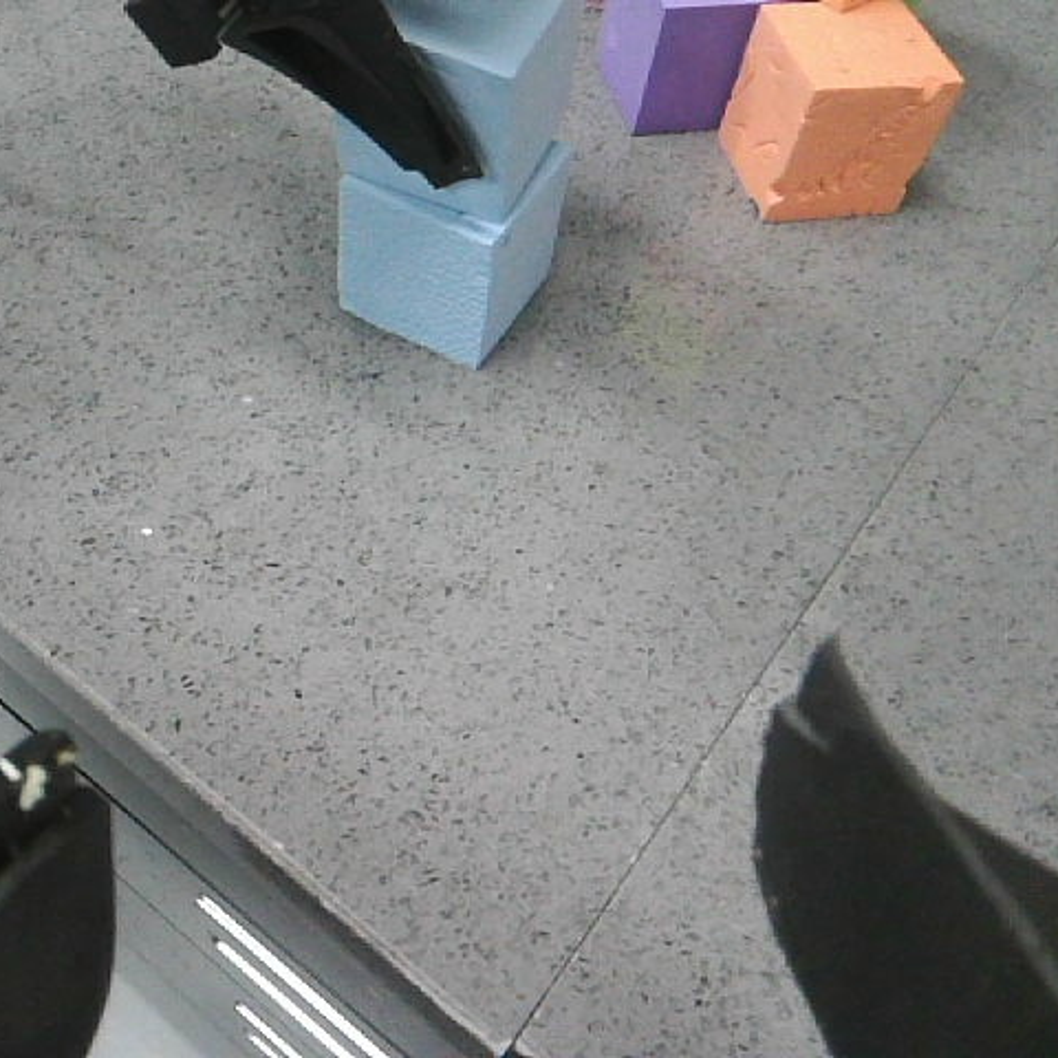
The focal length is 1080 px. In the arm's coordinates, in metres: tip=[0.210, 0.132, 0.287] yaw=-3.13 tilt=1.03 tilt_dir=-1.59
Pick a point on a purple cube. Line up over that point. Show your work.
Purple cube: pixel (671, 54)
Where the gripper would land: below the picture
Offset right in the picture ≈ 0.112 m
Offset up in the picture ≈ 0.380 m
Picture right, in the arm's axes = (cos(yaw), sin(yaw)) = (cos(-3.13), sin(-3.13)) = (-1.000, -0.012)
Picture up, in the arm's axes = (-sin(yaw), cos(yaw)) = (0.012, -1.000)
Move = offset right × picture right + offset up × picture up = 0.112 × (-1.000, -0.012) + 0.380 × (0.012, -1.000) = (-0.107, -0.381) m
Target = tip + move = (0.210, 0.132) + (-0.107, -0.381) = (0.103, -0.249) m
Length of the move = √((-0.107)² + (-0.381)²) = 0.396 m
Already lined up (within 0.02 m)? 0.396 ≥ 0.02, so no
